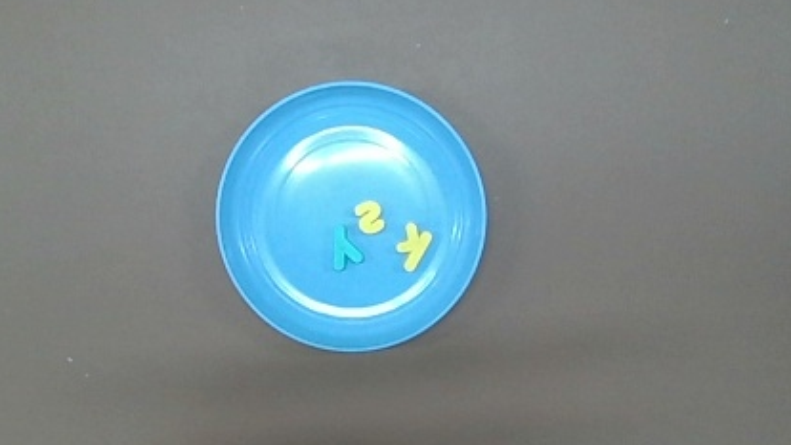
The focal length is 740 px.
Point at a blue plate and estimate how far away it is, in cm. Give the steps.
Location: (293, 287)
Opposite edges: (214, 217), (488, 217)
Span in pixels = 488 − 214 = 274 px
Actual span ≈ 20.0 cm
Depth = focal length × actual span / span in pixels = 740 × 20.0 / 274 = 54.0 cm
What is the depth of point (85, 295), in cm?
57.9
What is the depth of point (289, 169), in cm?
55.4
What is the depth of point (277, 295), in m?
0.560
